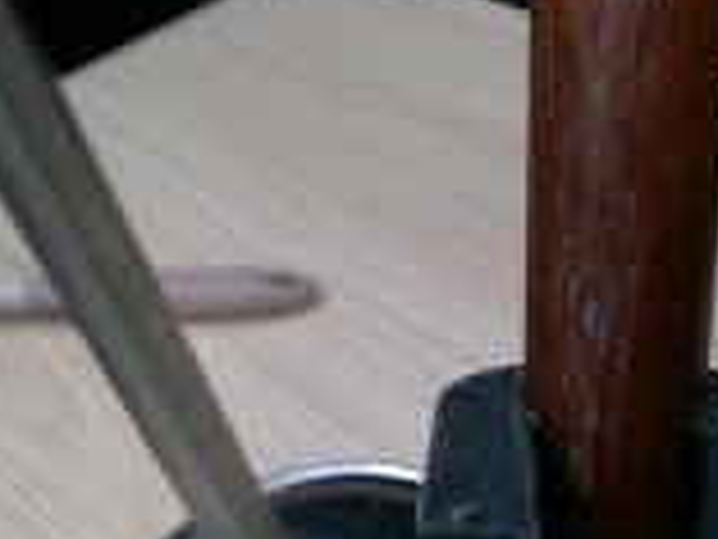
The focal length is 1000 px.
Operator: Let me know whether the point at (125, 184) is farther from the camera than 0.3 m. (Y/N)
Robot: Y
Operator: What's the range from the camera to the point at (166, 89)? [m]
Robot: 0.608 m.
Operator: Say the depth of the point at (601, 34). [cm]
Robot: Approximately 7.9 cm.
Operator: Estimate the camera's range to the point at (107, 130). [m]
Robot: 0.586 m.
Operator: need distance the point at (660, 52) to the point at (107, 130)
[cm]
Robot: Somewhere around 53.6 cm.
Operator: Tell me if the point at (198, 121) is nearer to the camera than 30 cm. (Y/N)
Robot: N
